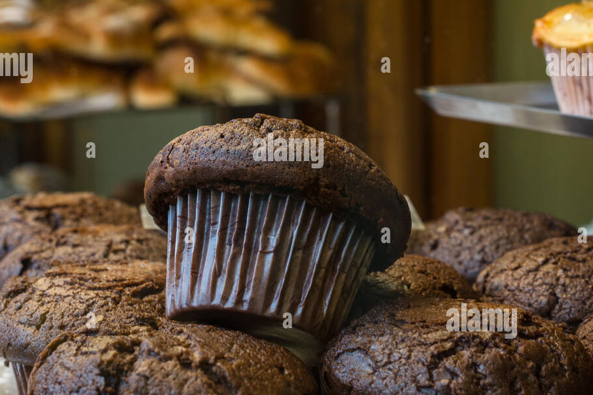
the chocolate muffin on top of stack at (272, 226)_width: 9 cm
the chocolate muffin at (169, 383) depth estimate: 42 cm
